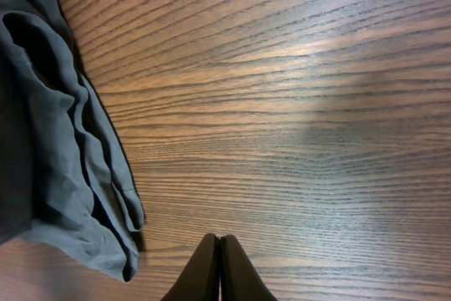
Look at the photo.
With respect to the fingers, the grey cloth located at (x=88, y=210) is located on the left.
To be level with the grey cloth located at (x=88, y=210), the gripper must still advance 6 inches.
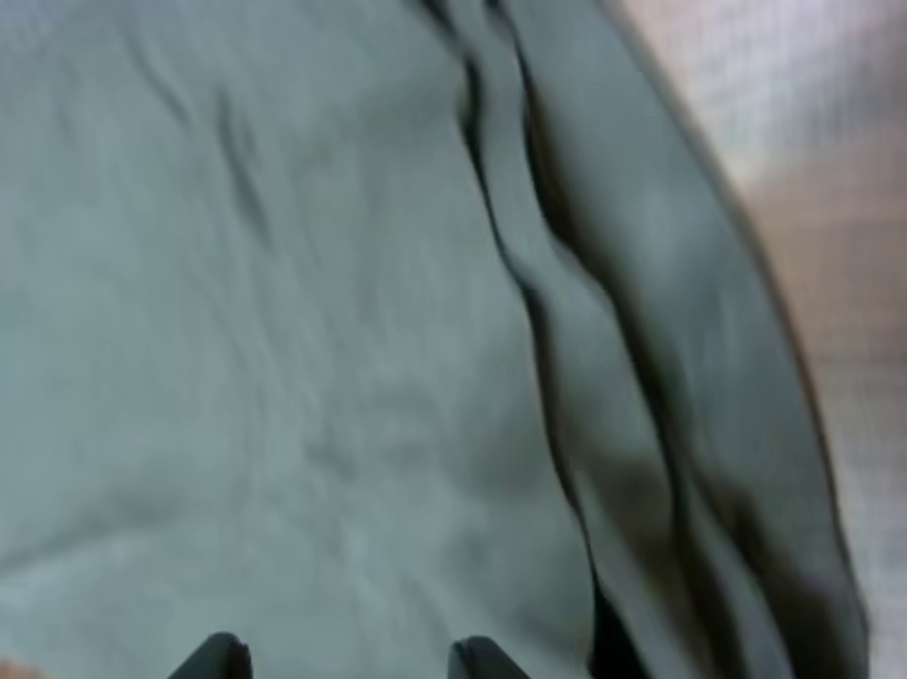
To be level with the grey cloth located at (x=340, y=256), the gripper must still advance 4 inches.
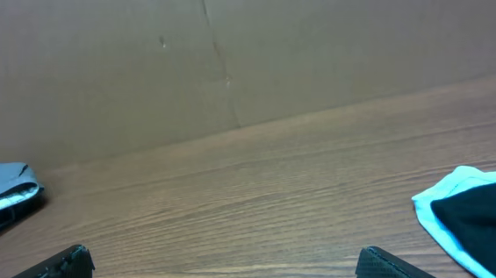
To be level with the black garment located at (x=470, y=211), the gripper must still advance 6 inches.
